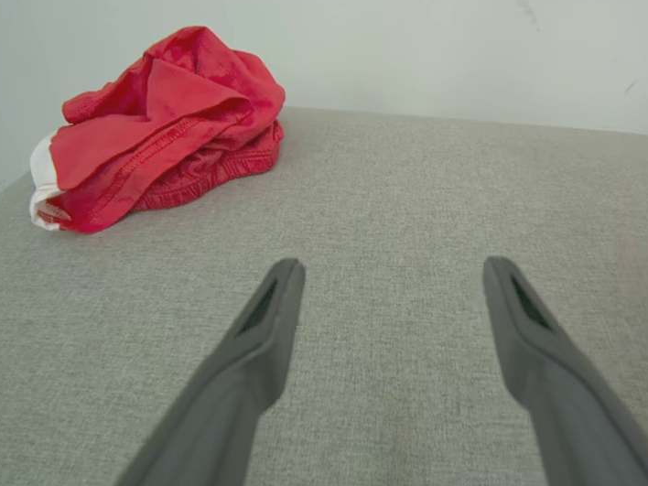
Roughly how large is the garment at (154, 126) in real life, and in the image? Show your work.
Actual size: about 16.1 cm
Edge pixels: (33, 174), (274, 80)
Size in the image = sqrt((274 - 33)^2 + (174 - 80)^2) = 259 px
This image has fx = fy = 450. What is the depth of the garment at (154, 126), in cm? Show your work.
Distance from the camera = focal length * actual size / size in the image = 450 * 16.1 / 259 = 28.0 cm
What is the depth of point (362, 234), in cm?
26.8
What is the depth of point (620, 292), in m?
0.234
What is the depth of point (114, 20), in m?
0.601
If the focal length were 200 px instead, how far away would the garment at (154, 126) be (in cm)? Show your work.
Distance from the camera = focal length * actual size / size in the image = 200 * 16.1 / 259 = 12.4 cm
